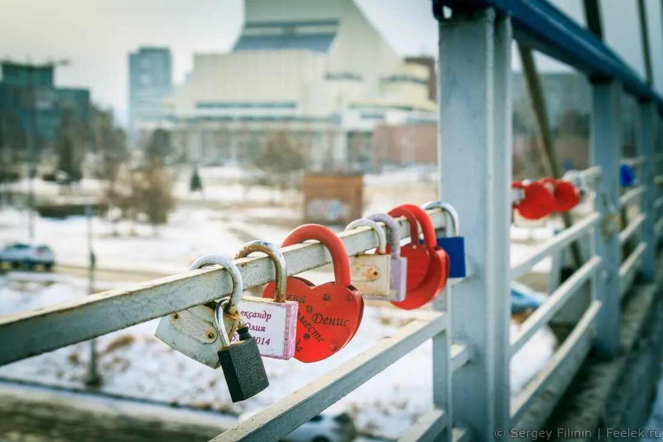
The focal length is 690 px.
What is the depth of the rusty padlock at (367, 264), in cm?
71.0
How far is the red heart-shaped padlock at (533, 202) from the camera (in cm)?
141.6
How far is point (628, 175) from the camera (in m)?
2.686
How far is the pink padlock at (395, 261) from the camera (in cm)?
75.2
